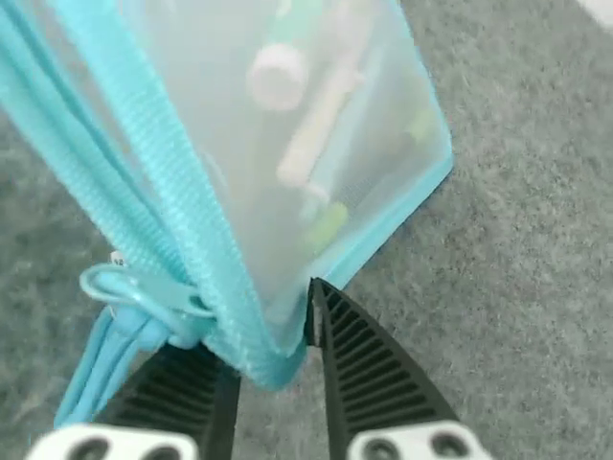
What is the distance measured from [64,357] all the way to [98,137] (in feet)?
0.45

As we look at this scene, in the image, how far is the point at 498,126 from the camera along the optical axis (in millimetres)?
271

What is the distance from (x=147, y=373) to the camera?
0.291 ft

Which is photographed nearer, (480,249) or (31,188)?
(31,188)

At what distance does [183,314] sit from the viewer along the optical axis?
9.4 cm

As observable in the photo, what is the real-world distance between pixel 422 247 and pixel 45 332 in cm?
18.4

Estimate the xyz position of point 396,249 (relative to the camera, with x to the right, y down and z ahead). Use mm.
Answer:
(43, 10, 230)

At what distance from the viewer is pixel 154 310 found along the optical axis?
0.09m

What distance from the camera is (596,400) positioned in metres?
0.24

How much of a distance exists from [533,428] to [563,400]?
2.4 cm

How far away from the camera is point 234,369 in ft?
0.33

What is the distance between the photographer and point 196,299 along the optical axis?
0.323 ft

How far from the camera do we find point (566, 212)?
0.875 ft

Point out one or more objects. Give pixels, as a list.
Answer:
- translucent blue-edged zip pouch (315,144)

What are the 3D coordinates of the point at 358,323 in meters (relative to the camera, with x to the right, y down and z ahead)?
(0.011, 0.024, 0.110)

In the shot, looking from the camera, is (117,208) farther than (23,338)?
No

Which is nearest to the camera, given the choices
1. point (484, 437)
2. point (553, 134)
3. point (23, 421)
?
point (23, 421)

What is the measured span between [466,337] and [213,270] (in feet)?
0.57
